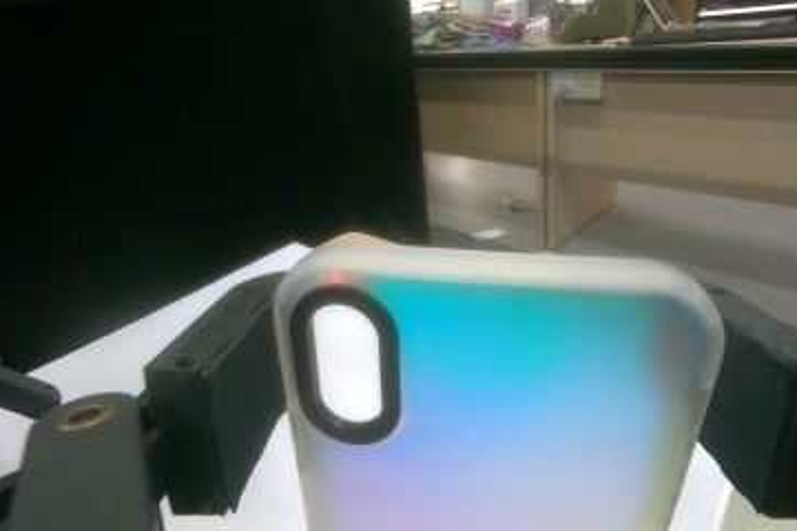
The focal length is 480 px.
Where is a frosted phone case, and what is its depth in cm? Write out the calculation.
Location: (547, 361)
Edge pixels: (286, 387), (711, 387)
Size in the image = 711 - 286 = 425 px
Physical size ≈ 6.5 cm
Distance = focal length × physical size / size in the image = 480 × 6.5 / 425 = 7.3 cm
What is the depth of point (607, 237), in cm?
193.9
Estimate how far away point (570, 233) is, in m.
1.950
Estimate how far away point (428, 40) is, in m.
1.868
